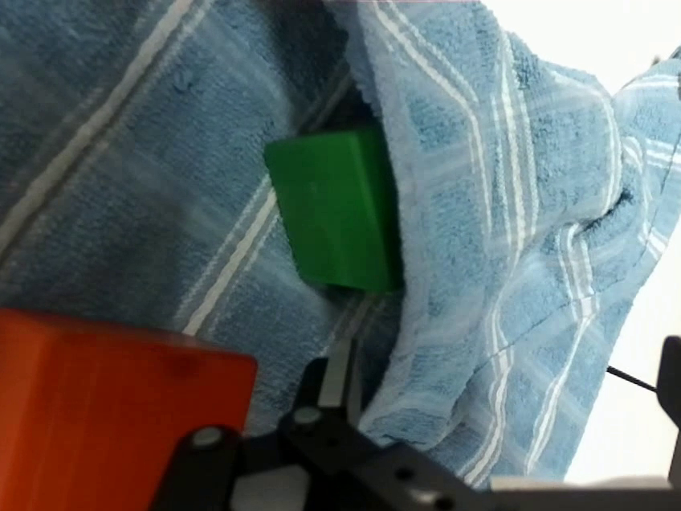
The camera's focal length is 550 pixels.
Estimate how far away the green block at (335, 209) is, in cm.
17.7
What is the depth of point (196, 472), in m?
0.097
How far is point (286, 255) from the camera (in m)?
0.200
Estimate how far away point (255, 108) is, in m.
0.183
